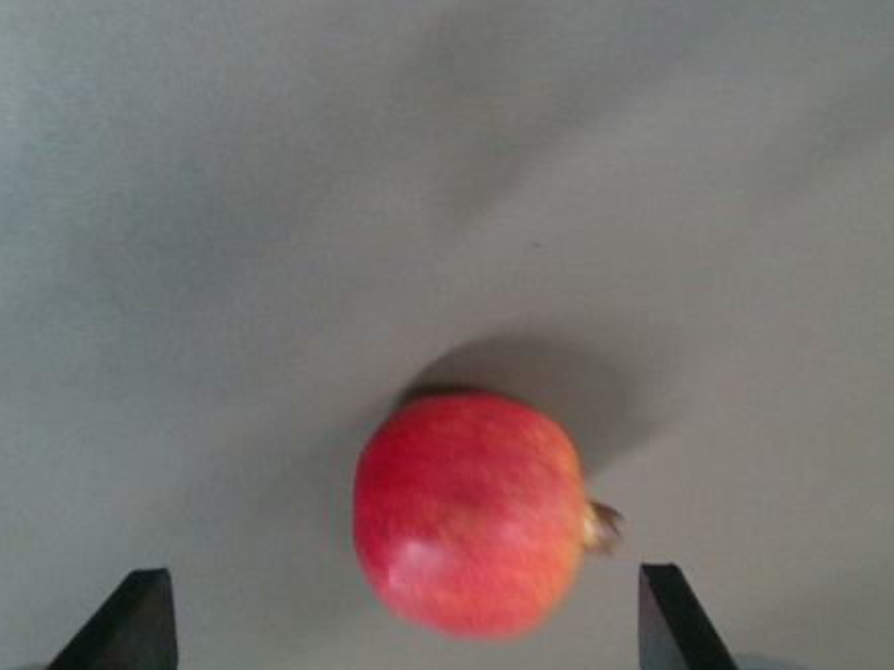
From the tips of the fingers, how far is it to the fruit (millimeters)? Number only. 63
